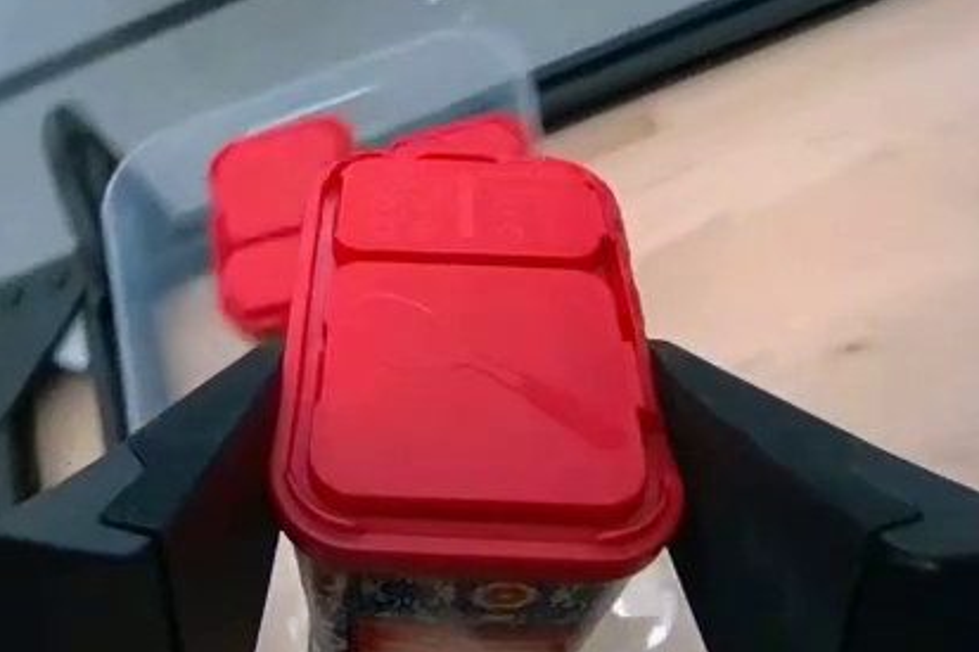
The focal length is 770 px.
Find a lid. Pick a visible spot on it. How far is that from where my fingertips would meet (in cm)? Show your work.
Where the fingertips would meet: pixel (451, 389), depth ~ 11.0 cm
Lid: pixel (472, 449), depth ~ 8.5 cm
Forward = object depth - fingertip depth = 8.5 - 11.0 = -2.5 cm
Right of the fingertips ~ 0.0 cm
Down from the fingertips ~ 0.2 cm
Straight-line distance = sqrt(forward**2 + right**2 + down**2) = sqrt((-2.5)**2 + 0.0**2 + 0.2**2) = 2.5 cm
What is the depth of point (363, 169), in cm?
11.1
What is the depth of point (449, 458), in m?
0.084
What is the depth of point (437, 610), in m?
0.093
